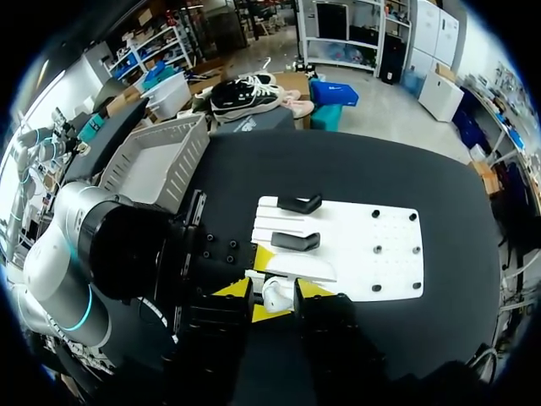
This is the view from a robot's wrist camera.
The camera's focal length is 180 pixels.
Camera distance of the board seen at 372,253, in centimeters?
24.3
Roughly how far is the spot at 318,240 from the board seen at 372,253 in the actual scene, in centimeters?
10.1
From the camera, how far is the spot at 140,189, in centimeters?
39.1
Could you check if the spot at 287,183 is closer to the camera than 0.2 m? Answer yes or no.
No
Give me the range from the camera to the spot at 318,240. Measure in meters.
0.225
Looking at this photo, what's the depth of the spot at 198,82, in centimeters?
169.9
